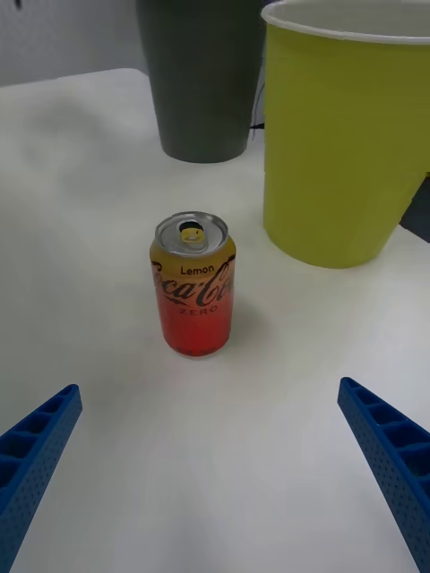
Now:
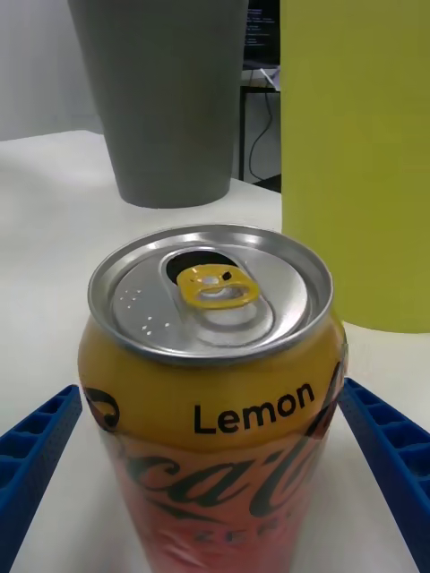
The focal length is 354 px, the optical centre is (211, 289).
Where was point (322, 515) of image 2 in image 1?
[245, 339]
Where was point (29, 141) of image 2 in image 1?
[85, 81]
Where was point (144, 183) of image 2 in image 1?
[180, 143]
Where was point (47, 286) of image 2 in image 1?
[114, 218]
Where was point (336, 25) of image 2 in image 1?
[285, 93]
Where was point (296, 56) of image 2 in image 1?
[270, 98]
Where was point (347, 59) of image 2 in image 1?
[290, 112]
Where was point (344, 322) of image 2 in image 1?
[292, 257]
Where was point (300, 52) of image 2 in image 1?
[271, 97]
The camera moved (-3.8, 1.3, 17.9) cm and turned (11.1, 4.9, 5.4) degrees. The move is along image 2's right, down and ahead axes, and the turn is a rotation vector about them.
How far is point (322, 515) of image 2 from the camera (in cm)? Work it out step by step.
In image 1: (245, 339)
Lens distortion: too large to triangulate
Estimated depth ≈ 15.5 cm
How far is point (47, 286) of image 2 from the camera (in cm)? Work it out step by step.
In image 1: (114, 218)
Lens distortion: small
Without the rotation = (114, 218) rotated by (-11.1, -4.9, -5.4) degrees = (79, 297)
Parallax in x = 79 − 47 = 32 px
Pixels from centre = 79 − 211 = -132 px
Depth = (focal length × move right − pixels from centre × move ahead) ÷ parallax = (354 × (-3.8) − (-132) × 17.9) ÷ 32 = (-1345.2 − (-2362.8)) ÷ 32 = 1017.6 ÷ 32 = 31.8 cm
